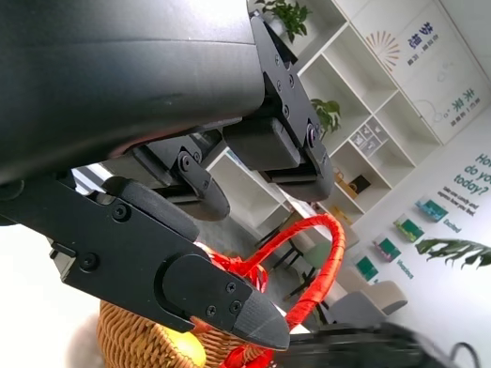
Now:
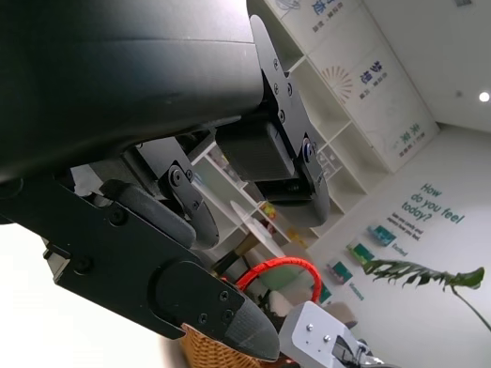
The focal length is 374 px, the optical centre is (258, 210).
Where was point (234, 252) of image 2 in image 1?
[279, 229]
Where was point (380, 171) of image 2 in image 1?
[430, 142]
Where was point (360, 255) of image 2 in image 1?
[408, 232]
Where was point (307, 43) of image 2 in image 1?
[350, 8]
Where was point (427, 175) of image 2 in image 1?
[483, 144]
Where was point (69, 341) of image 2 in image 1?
hidden
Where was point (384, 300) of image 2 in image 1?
[435, 279]
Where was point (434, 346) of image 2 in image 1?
out of view
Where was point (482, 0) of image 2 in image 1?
out of view
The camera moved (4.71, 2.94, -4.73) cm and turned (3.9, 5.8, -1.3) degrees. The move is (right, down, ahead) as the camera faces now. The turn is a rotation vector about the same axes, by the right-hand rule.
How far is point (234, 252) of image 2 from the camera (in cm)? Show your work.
Match in image 1: (279, 229)
Lens distortion: small
Corrected for the turn = (279, 229) rotated by (-3.9, -5.8, 1.3) degrees = (240, 255)
Shift in x = 240 - 234 = 6 px, too small to triangulate
Depth by eye ≈ 321.2 cm
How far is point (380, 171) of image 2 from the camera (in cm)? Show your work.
Match in image 1: (430, 142)
Lens distortion: small
Corrected for the turn = (430, 142) rotated by (-3.9, -5.8, 1.3) degrees = (386, 173)
Shift in x = 386 - 380 = 6 px, too small to triangulate
Depth by eye ≈ 414.3 cm
